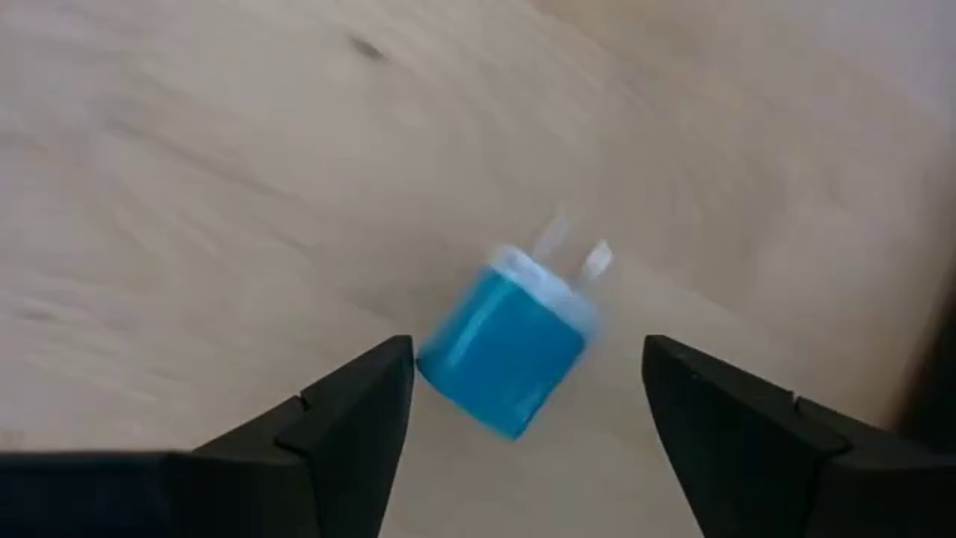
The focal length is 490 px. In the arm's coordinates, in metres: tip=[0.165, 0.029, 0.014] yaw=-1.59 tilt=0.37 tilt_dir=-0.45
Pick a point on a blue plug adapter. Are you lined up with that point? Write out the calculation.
Blue plug adapter: at (505, 348)
Going straight down, the gripper lands at: (527, 352)
Error right in the image ≈ -0.005 m
Error up in the image ≈ 0.000 m
Image right, in the arm's axes = (cos(yaw), sin(yaw)) = (cos(-1.59), sin(-1.59)) = (-0.019, -1.000)
Image up, in the arm's axes = (-sin(yaw), cos(yaw)) = (1.000, -0.019)
Move = error right * image right + error up * image up = -0.005 * (-0.019, -1.000) + 0.000 * (1.000, -0.019) = (0.000, 0.005) m
Target = tip + move = (0.165, 0.029) + (0.000, 0.005) = (0.165, 0.034) m
Distance to move = sqrt(0.000^2 + 0.005^2) = 0.005 m
Lined up (within 0.02 m)? 0.005 < 0.02, so yes
